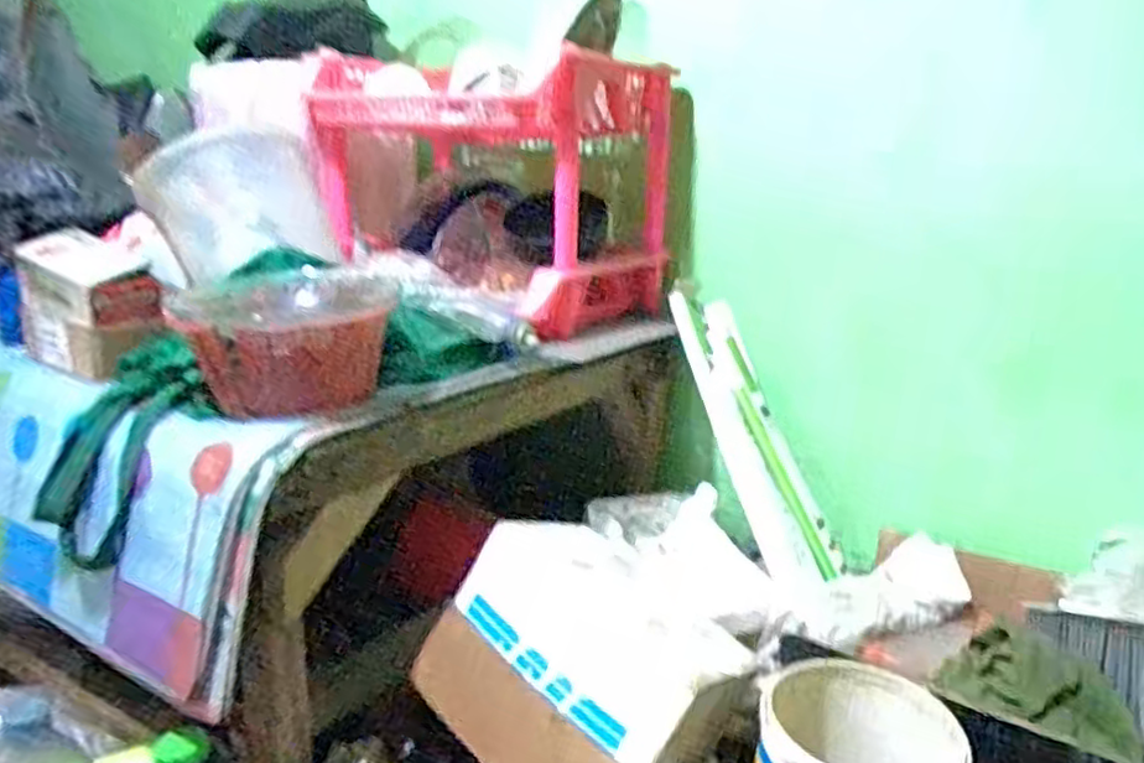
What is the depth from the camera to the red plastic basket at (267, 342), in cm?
80.4
